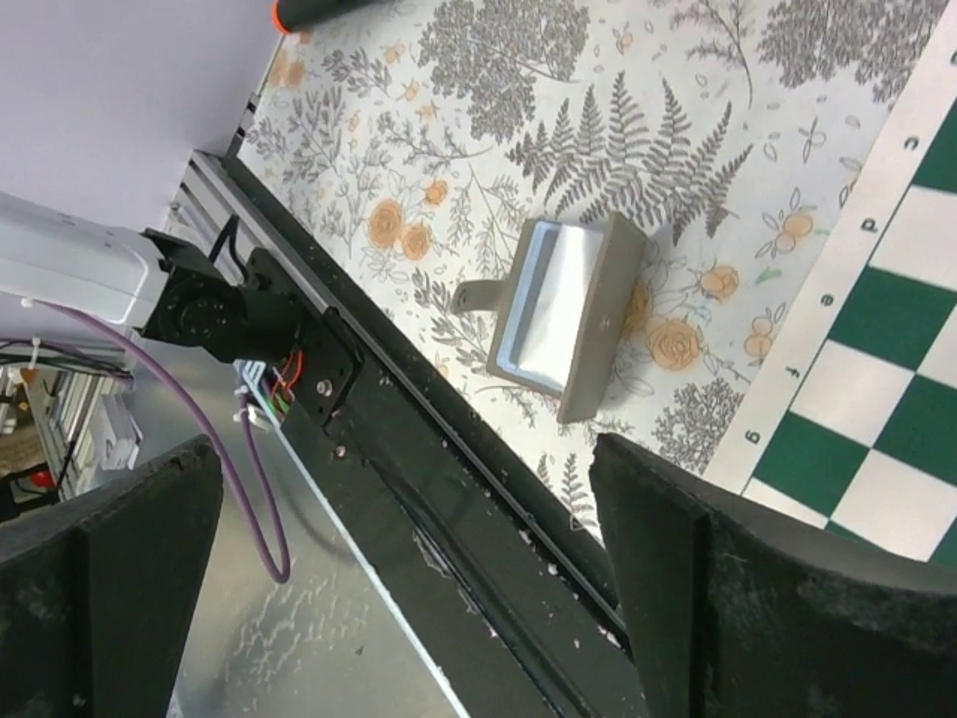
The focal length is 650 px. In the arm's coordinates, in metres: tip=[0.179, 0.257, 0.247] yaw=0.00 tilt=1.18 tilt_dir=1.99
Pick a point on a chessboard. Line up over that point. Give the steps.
Chessboard: at (881, 440)
Where the gripper would land: (751, 447)
Offset right in the image ≈ 0.053 m
Offset up in the image ≈ 0.003 m
Image right, in the arm's axes = (cos(yaw), sin(yaw)) = (cos(0.00), sin(0.00)) = (1.000, 0.000)
Image up, in the arm's axes = (-sin(yaw), cos(yaw)) = (0.000, 1.000)
Move = offset right * image right + offset up * image up = 0.053 * (1.000, 0.000) + 0.003 * (0.000, 1.000) = (0.053, 0.003) m
Target = tip + move = (0.179, 0.257) + (0.053, 0.003) = (0.232, 0.260) m
Length of the move = sqrt(0.053^2 + 0.003^2) = 0.053 m
Already lined up (within 0.02 m)? 0.053 >= 0.02, so no
